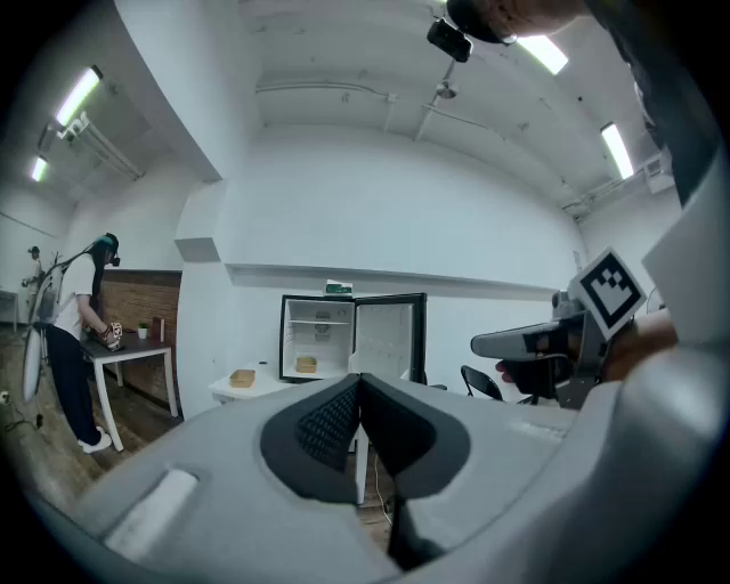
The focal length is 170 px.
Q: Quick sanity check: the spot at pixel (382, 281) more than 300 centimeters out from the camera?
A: no
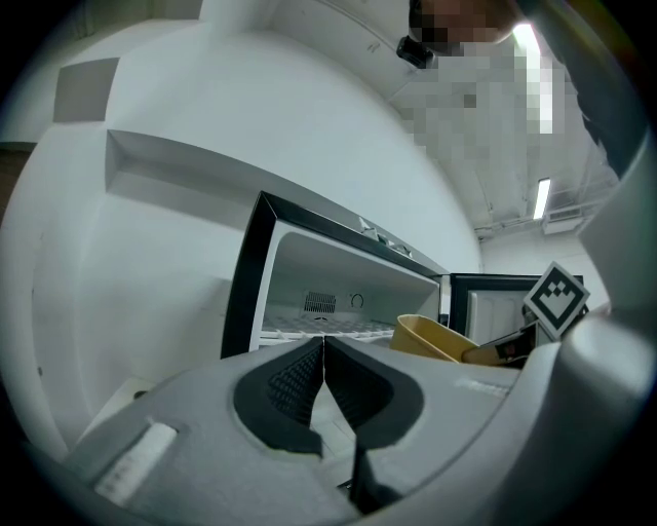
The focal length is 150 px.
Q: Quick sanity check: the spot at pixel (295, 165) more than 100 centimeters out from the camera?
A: no
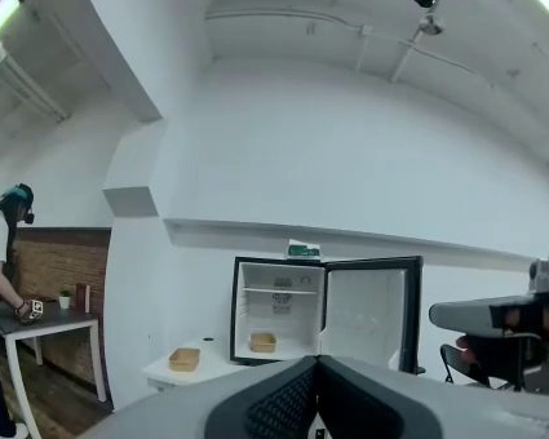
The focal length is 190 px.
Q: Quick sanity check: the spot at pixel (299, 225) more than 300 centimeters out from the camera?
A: no
